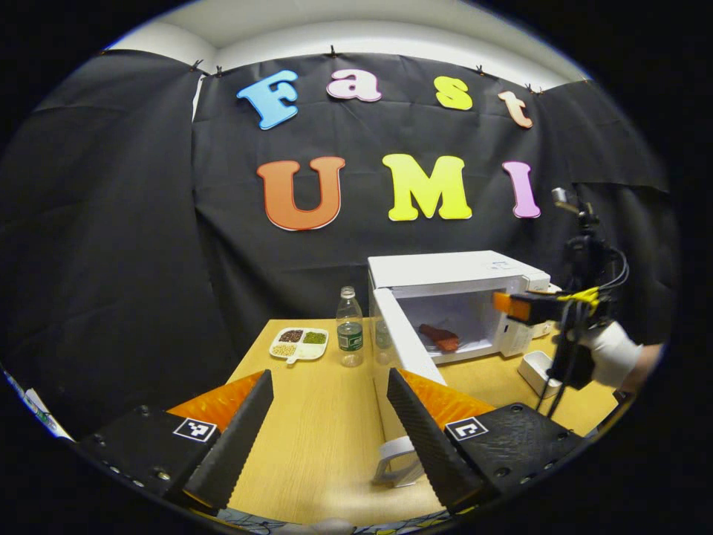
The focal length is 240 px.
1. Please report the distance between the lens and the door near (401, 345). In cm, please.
24.1
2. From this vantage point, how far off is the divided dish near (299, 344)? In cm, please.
59.4
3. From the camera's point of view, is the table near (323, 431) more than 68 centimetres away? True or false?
false
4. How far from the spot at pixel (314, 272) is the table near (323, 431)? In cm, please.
58.4
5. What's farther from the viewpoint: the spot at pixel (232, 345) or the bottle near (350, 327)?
spot at pixel (232, 345)
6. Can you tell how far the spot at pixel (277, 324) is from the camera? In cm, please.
73.7
